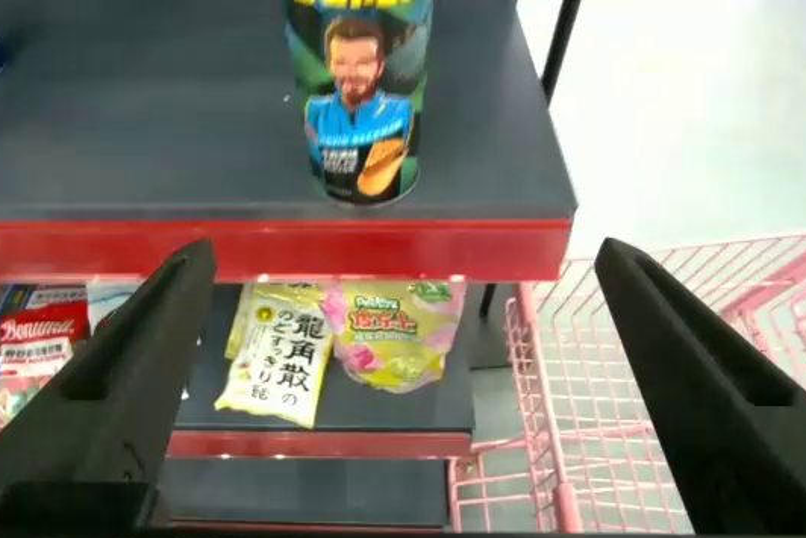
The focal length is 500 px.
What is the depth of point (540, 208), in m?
0.276
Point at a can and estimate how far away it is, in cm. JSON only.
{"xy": [358, 40], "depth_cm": 19.8}
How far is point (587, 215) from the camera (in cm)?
159.3
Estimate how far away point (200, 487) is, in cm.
99.3
